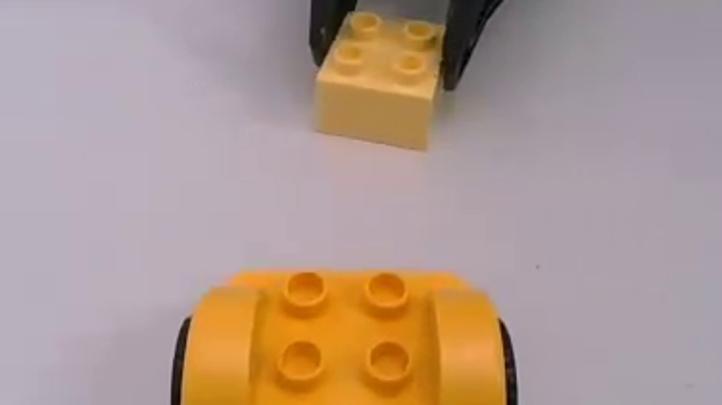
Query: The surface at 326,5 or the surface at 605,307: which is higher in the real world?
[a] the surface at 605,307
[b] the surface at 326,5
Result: b
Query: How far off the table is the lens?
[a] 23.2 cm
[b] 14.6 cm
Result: b
